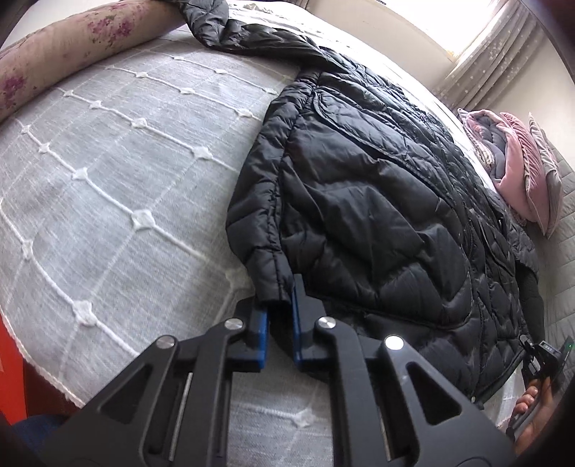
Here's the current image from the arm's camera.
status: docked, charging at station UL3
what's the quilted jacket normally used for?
keeping warm
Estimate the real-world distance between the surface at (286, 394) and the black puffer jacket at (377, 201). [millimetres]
136 mm.
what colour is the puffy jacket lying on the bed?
black
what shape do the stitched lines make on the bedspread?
they form a diamond-like grid.
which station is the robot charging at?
it's charging at station UL3.
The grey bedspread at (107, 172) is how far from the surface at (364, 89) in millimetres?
341 mm.
